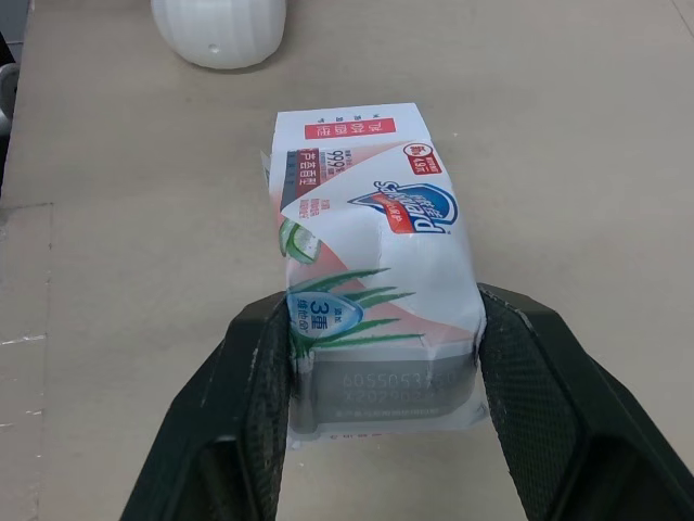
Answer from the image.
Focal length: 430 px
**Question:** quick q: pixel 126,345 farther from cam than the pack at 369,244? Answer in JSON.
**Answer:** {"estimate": true}

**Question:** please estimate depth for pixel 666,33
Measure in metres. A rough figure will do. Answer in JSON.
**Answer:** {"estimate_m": 0.25}

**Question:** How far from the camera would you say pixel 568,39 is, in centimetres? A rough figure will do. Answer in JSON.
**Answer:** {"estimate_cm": 25}

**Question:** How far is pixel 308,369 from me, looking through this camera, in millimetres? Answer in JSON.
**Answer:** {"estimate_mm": 89}

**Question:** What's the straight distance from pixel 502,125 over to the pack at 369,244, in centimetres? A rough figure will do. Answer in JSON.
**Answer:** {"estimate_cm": 16}

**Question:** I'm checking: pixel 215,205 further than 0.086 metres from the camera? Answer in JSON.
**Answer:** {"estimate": true}

